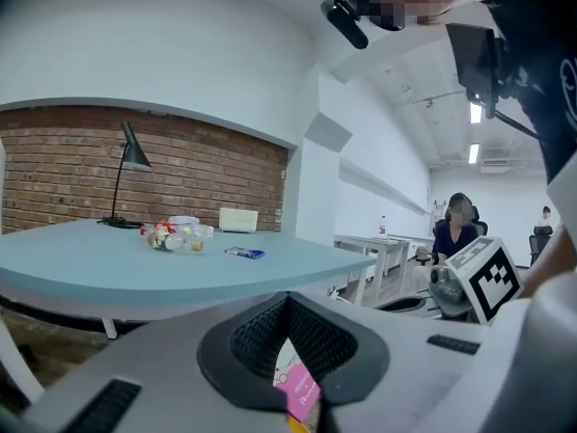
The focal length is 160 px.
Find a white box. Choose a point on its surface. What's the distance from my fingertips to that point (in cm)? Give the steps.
Where the fingertips would meet: pixel (298, 287), depth ~ 11.0 cm
White box: pixel (238, 220), depth ~ 80.3 cm
Ahead = object depth - fingertip depth = 80.3 - 11.0 = 69.3 cm
Right of the fingertips ~ -26.6 cm
Down from the fingertips ~ -2.4 cm
Distance = sqrt(ahead**2 + right**2 + down**2) = sqrt(69.3**2 + (-26.6)**2 + (-2.4)**2) = 74.3 cm
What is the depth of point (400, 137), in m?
2.383
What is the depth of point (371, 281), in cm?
208.0
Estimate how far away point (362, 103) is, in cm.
166.8
